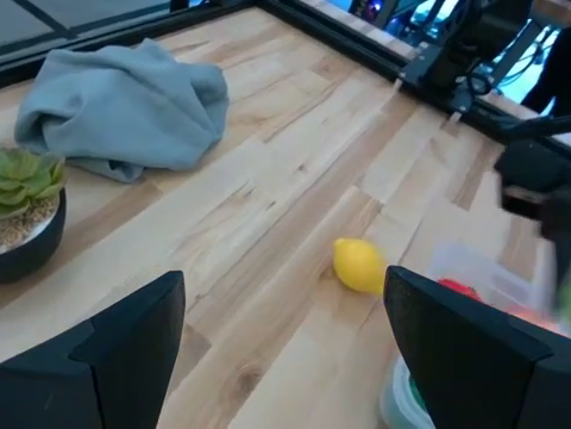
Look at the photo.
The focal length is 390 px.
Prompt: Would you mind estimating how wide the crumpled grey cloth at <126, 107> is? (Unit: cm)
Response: 20.4

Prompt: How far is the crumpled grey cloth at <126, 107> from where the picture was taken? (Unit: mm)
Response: 367

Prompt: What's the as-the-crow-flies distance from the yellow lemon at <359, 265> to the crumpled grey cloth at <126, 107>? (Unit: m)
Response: 0.261

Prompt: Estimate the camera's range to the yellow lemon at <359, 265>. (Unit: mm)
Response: 340

